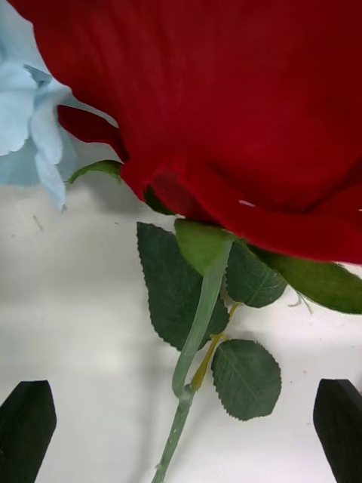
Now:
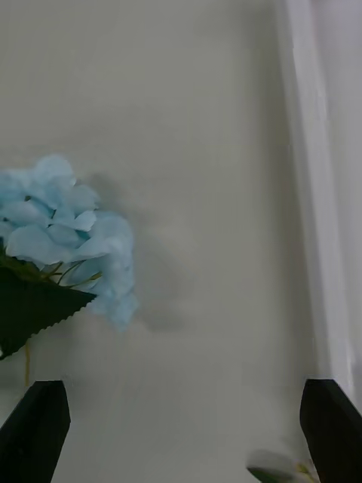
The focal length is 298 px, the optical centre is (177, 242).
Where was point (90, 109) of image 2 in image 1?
out of view
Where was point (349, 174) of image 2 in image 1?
out of view
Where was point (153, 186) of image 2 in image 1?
out of view
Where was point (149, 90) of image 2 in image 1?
out of view
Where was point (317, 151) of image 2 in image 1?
out of view
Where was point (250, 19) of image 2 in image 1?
out of view
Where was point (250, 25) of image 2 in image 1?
out of view
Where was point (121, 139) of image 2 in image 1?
out of view
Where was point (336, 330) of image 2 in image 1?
out of view
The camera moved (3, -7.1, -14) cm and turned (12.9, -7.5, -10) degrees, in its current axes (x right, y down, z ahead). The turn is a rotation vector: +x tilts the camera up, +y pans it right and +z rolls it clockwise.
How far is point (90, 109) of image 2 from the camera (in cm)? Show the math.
Same point in image 1: out of view, so can't triangulate
Depth ≈ 24.2 cm
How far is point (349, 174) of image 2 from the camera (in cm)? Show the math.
Same point in image 1: out of view, so can't triangulate
Depth ≈ 18.8 cm
